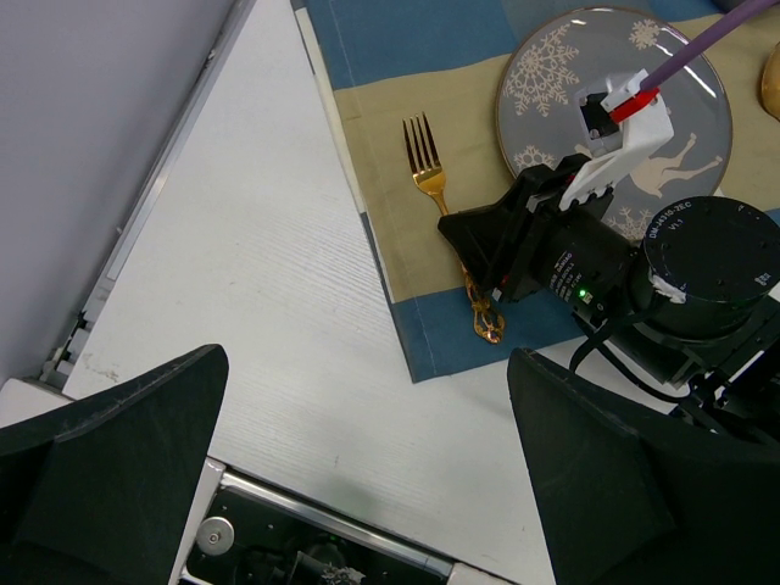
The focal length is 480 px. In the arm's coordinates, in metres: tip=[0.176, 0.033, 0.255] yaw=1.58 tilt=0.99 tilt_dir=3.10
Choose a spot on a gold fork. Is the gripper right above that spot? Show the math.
Gold fork: at (429, 176)
Spot straight below the gripper: (358, 352)
Error right in the picture: about 0.060 m
Error up in the picture: about 0.151 m
Picture right, in the arm's axes = (cos(yaw), sin(yaw)) = (cos(1.58), sin(1.58)) = (-0.009, 1.000)
Picture up, in the arm's axes = (-sin(yaw), cos(yaw)) = (-1.000, -0.009)
Move = error right * picture right + error up * picture up = 0.060 * (-0.009, 1.000) + 0.151 * (-1.000, -0.009) = (-0.152, 0.059) m
New position = tip + move = (0.176, 0.033) + (-0.152, 0.059) = (0.024, 0.092) m
Distance to move = sqrt((-0.152)^2 + 0.059^2) = 0.163 m
Lined up (within 0.02 m)? 0.163 >= 0.02, so no
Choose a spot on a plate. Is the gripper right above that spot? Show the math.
Plate: at (586, 45)
Spot straight below the gripper: (358, 352)
Error right in the picture: about 0.204 m
Error up in the picture: about 0.275 m
Picture right, in the arm's axes = (cos(yaw), sin(yaw)) = (cos(1.58), sin(1.58)) = (-0.009, 1.000)
Picture up, in the arm's axes = (-sin(yaw), cos(yaw)) = (-1.000, -0.009)
Move = error right * picture right + error up * picture up = 0.204 * (-0.009, 1.000) + 0.275 * (-1.000, -0.009) = (-0.277, 0.202) m
New position = tip + move = (0.176, 0.033) + (-0.277, 0.202) = (-0.101, 0.235) m
Distance to move = sqrt((-0.277)^2 + 0.202^2) = 0.343 m
Lined up (within 0.02 m)? 0.343 >= 0.02, so no
